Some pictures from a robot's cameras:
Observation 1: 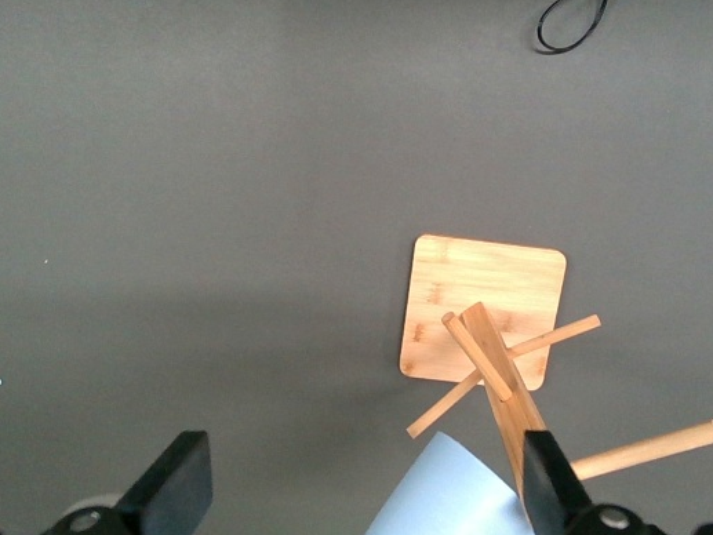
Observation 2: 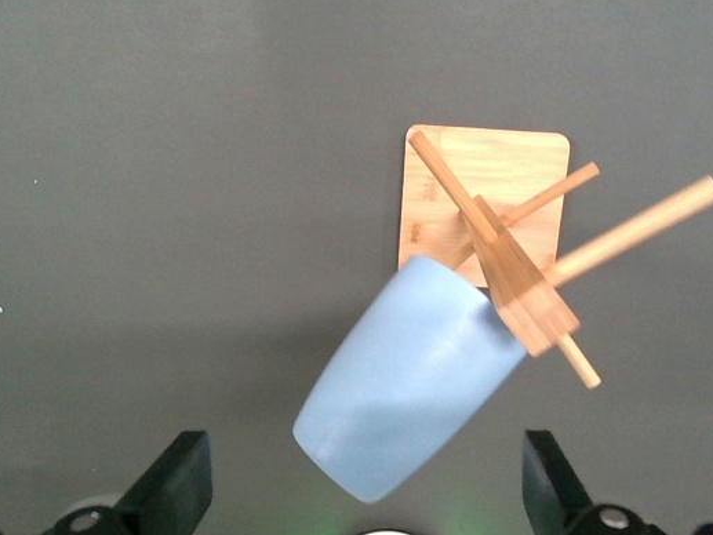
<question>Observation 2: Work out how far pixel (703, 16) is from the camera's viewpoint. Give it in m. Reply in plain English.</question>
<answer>It's 0.470 meters away.</answer>
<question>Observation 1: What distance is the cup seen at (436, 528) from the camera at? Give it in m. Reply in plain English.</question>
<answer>The camera is 0.276 meters from the cup seen at (436, 528).</answer>
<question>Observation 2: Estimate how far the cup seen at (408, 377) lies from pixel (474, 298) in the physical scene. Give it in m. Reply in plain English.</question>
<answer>About 0.046 meters.</answer>
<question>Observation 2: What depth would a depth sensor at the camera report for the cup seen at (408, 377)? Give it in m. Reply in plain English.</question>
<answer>Maybe 0.239 meters.</answer>
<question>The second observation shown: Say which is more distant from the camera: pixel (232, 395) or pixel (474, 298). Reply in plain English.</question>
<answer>My answer is pixel (232, 395).</answer>
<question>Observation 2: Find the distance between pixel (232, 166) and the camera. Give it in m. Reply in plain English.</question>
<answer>Maybe 0.562 meters.</answer>
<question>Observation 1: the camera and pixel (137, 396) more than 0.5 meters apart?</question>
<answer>yes</answer>
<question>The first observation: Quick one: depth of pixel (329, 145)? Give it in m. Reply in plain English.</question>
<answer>It's about 0.550 meters away.</answer>
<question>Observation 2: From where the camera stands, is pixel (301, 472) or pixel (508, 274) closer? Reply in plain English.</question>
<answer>The closer one is pixel (508, 274).</answer>
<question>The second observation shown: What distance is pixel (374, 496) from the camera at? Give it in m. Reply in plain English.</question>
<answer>Close to 0.262 meters.</answer>
